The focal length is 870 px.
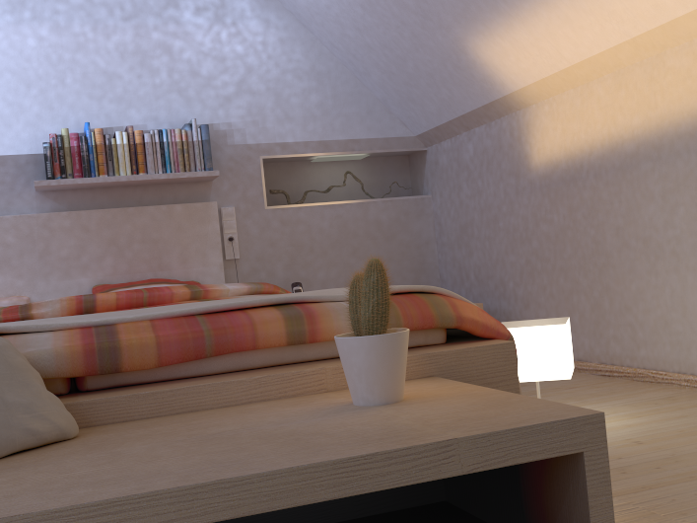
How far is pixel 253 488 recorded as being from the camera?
1.15m

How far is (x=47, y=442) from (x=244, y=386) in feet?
1.36

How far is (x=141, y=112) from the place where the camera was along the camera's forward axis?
474 cm

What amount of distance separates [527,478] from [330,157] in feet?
12.5

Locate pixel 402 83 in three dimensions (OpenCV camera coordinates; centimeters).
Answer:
(30, -97, 479)

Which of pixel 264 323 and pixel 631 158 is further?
pixel 631 158

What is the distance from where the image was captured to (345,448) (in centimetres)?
125

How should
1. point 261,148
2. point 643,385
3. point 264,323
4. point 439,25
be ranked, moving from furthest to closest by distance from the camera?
point 261,148 → point 439,25 → point 643,385 → point 264,323

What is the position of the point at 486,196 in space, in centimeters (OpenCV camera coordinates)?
(73, -34, 459)

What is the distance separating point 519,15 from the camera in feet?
11.8

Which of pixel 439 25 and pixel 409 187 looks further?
pixel 409 187

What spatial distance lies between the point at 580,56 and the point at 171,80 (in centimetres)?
228

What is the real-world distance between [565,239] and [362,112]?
1.70 meters

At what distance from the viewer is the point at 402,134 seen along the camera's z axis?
17.1 ft

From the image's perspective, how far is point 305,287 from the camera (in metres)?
4.98

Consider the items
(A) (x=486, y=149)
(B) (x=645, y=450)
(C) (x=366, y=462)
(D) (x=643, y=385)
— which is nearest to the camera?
(C) (x=366, y=462)

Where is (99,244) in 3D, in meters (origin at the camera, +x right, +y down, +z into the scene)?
(-1.29, -0.09, 4.54)

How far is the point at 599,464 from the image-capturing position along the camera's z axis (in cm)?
132

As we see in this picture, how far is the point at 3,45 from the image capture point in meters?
4.54

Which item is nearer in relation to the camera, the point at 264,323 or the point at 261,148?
the point at 264,323

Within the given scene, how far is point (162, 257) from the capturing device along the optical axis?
4.64 metres

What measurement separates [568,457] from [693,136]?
2071 millimetres

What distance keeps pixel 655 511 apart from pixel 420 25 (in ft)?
9.57
